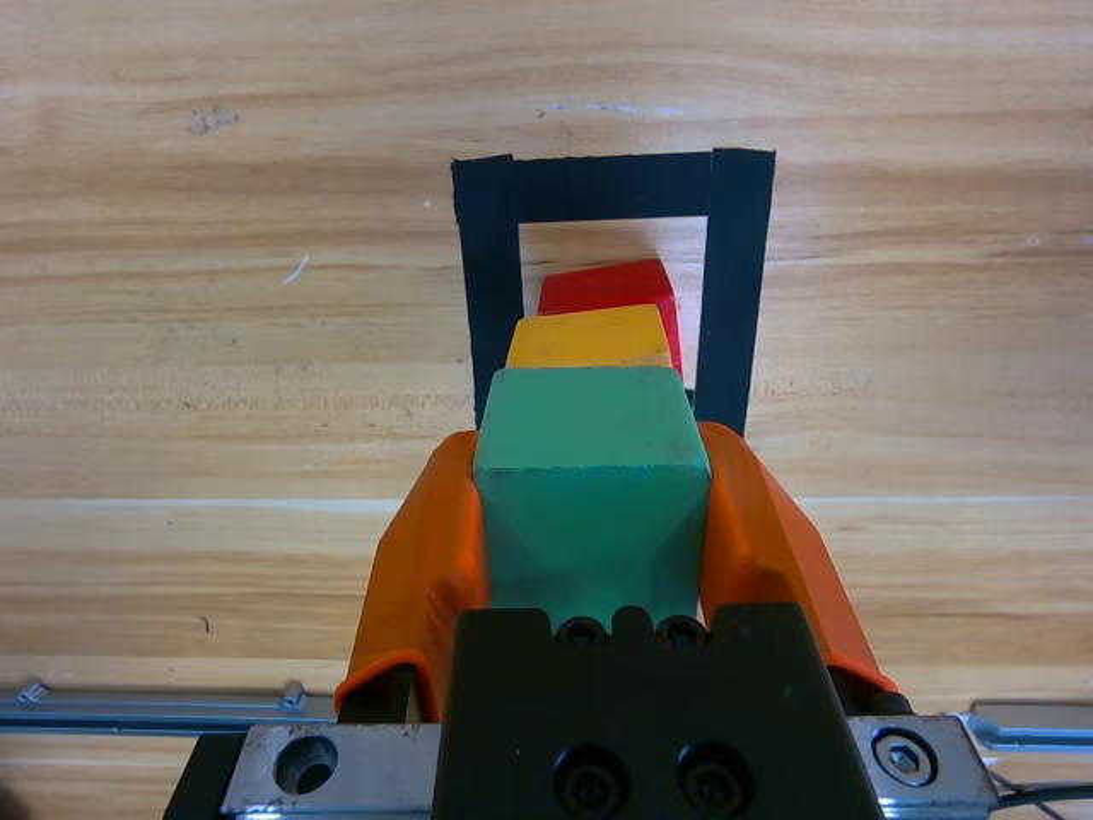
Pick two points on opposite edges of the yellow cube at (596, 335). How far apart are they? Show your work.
Actual size: about 4.0 cm
Edge pixels: (512, 337), (666, 335)
Size in pixels = sqrt((666 - 512)^2 + (337 - 335)^2) = 154 px
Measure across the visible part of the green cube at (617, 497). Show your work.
Actual size: about 3.8 cm
Edge pixels: (480, 497), (706, 497)
Size in pixels = 706 - 480 = 226 px
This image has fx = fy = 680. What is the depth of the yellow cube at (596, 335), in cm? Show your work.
Distance from the camera = focal length * actual size / size in pixels = 680 * 4.0 / 154 = 17.7 cm
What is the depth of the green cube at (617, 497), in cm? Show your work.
Distance from the camera = focal length * actual size / size in pixels = 680 * 3.8 / 226 = 11.4 cm
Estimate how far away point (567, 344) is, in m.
0.17
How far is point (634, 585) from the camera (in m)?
0.12
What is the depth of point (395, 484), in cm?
27.3
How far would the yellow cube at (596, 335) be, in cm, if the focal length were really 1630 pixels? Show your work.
Distance from the camera = focal length * actual size / size in pixels = 1630 * 4.0 / 154 = 42.3 cm
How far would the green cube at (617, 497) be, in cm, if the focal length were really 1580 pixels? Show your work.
Distance from the camera = focal length * actual size / size in pixels = 1580 * 3.8 / 226 = 26.6 cm
